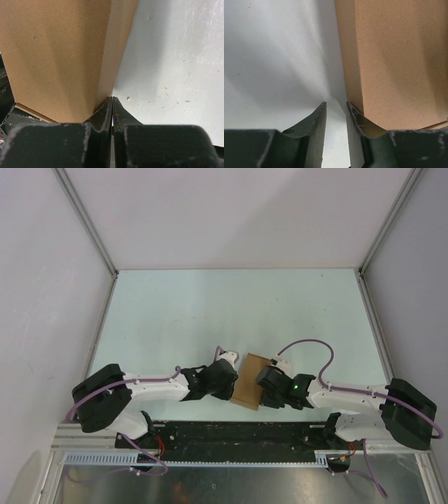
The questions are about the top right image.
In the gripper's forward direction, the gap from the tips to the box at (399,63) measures 47mm.
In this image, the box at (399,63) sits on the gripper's right.
